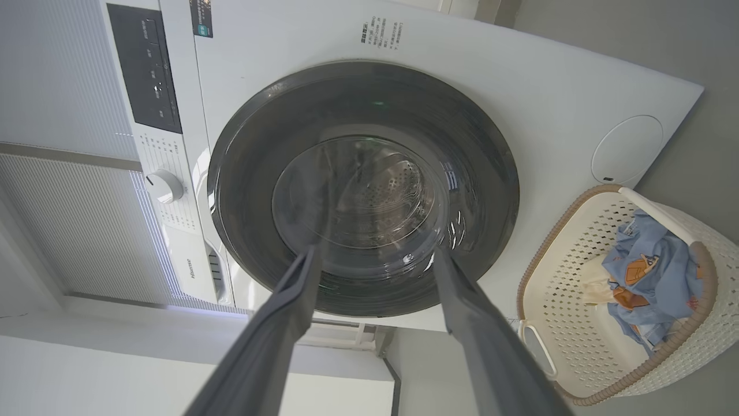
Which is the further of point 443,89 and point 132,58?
point 132,58

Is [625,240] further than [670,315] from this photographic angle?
Yes

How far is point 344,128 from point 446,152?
137 mm

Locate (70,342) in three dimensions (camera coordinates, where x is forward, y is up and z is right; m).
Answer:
(0.975, -0.497, -1.075)

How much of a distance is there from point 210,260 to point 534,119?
0.583m

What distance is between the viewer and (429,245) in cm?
50.7

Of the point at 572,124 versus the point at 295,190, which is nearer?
the point at 572,124

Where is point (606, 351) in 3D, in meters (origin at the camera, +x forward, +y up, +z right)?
(0.410, -0.217, 0.352)

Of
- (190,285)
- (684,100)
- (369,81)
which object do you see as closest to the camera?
(369,81)

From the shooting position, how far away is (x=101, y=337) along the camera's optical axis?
1040 mm

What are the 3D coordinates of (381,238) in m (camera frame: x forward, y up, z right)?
(0.525, -0.060, 0.025)

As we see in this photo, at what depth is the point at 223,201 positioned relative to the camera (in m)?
0.420

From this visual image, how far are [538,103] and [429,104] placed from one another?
0.490ft

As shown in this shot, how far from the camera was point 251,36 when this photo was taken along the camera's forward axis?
1.084 feet

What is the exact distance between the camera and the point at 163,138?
41.9cm

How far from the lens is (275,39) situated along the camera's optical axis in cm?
33.1

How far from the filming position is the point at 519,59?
0.328 metres

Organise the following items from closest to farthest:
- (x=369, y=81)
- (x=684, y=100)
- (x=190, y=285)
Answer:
(x=369, y=81), (x=684, y=100), (x=190, y=285)

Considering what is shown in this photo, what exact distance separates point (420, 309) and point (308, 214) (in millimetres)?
282

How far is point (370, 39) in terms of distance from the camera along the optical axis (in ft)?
1.066

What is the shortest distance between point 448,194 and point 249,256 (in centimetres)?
33.9

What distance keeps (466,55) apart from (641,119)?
262 millimetres

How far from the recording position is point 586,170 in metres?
0.412
